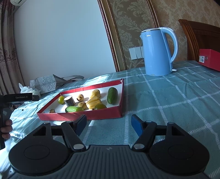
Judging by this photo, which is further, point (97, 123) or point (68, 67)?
point (68, 67)

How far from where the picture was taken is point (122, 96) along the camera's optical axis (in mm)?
299

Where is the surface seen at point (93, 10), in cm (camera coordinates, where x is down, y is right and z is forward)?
(-67.5, -13.1, 66.0)

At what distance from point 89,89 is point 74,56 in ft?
1.86

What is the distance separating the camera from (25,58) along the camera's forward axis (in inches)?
36.19

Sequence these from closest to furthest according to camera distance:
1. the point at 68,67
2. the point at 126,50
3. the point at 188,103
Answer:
the point at 188,103
the point at 126,50
the point at 68,67

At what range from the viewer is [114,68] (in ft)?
2.51

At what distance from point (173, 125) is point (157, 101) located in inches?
8.00

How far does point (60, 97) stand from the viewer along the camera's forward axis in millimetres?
403

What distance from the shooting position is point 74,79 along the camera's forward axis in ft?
2.58

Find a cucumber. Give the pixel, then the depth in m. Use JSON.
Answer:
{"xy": [112, 95], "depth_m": 0.307}

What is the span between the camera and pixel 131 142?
16.9 centimetres

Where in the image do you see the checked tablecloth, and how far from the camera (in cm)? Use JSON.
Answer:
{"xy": [171, 96], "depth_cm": 26.4}

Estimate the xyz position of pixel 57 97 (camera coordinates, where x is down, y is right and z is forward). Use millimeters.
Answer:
(29, -245, 443)

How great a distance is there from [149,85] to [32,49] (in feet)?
4.07

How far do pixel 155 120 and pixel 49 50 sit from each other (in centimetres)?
107.4

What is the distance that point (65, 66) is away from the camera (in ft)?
2.94

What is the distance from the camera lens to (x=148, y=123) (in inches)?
3.47

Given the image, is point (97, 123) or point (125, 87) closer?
point (97, 123)

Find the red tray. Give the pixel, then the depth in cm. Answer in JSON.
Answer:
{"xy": [100, 114], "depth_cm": 24.7}
